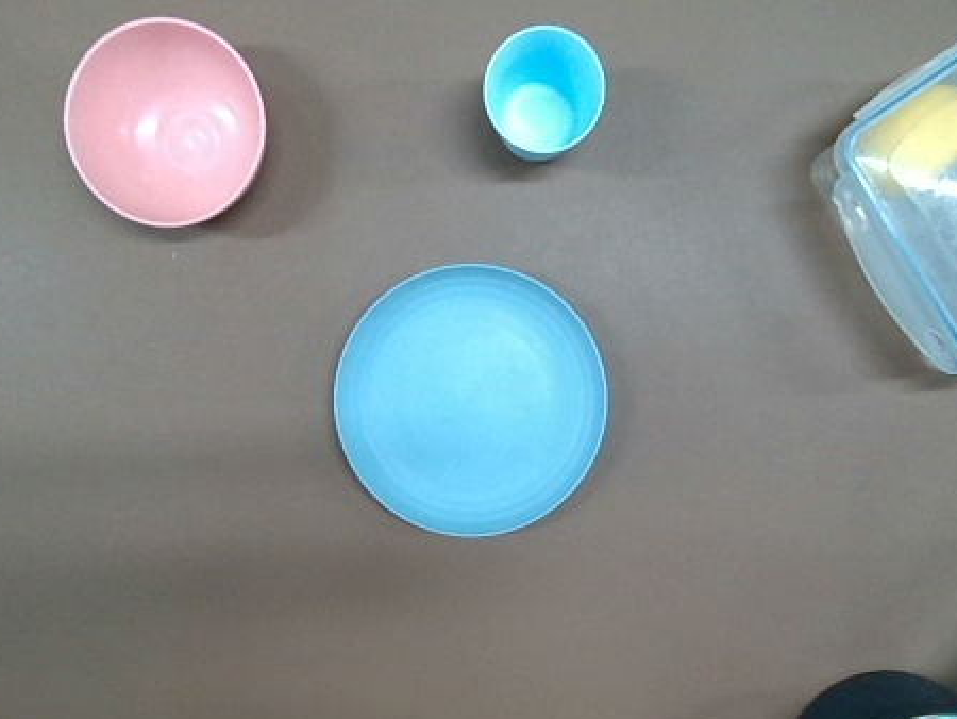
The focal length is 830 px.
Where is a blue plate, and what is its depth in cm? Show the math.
Position in the image: (471, 377)
Endpoints: (334, 400), (607, 400)
Size in pixels = 607 − 334 = 273 px
Real size ≈ 20.3 cm
Depth = focal length × real size ÷ size in pixels = 830 × 20.3 ÷ 273 = 61.7 cm
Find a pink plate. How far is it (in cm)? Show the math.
Position in the image: (164, 111)
Endpoints: (95, 193), (235, 53)
Size in pixels = √((235 − 95)² + (193 − 53)²) = 198 px
Real size ≈ 13.6 cm
Depth = focal length × real size ÷ size in pixels = 830 × 13.6 ÷ 198 = 57.0 cm
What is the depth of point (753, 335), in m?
0.614
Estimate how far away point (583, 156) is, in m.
0.598
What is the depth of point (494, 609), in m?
0.647
